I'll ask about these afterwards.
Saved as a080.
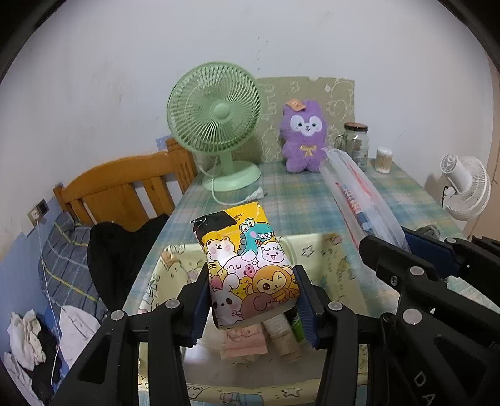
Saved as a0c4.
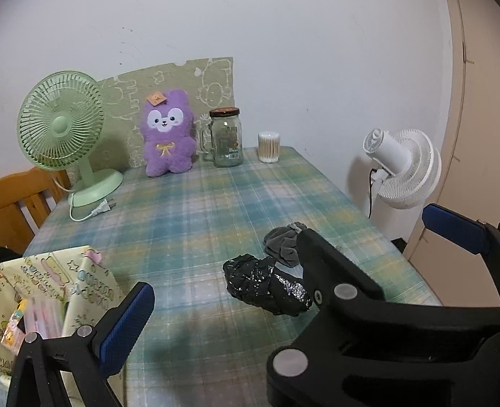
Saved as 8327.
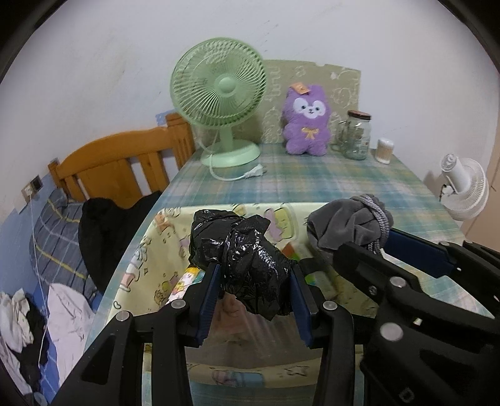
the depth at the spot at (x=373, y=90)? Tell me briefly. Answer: Roughly 43.2 centimeters.
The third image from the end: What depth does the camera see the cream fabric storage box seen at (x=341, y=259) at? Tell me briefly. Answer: Somewhere near 16.6 centimeters.
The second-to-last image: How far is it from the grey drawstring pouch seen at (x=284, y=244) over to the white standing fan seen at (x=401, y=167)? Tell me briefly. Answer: About 56.6 centimeters.
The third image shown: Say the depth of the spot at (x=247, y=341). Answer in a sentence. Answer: It's 16.6 centimeters away.
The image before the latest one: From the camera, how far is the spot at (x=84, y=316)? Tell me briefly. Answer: About 12.3 centimeters.
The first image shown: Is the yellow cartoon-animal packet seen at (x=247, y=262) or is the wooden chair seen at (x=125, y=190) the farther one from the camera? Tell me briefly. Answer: The wooden chair.
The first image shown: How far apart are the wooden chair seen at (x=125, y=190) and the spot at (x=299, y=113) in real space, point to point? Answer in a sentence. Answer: It's about 71.7 centimeters.
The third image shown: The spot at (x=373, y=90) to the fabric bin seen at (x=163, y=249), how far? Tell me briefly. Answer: 71.5 centimeters
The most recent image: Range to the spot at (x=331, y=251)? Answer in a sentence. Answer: I'd say 10.8 centimeters.
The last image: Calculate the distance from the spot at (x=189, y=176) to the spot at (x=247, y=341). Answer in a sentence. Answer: The distance is about 39.7 centimeters.
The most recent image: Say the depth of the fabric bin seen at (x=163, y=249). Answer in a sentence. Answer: The camera is 18.3 centimeters from the fabric bin seen at (x=163, y=249).
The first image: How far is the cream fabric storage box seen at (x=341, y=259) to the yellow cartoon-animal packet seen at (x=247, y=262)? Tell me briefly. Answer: 10.9 centimeters or so.
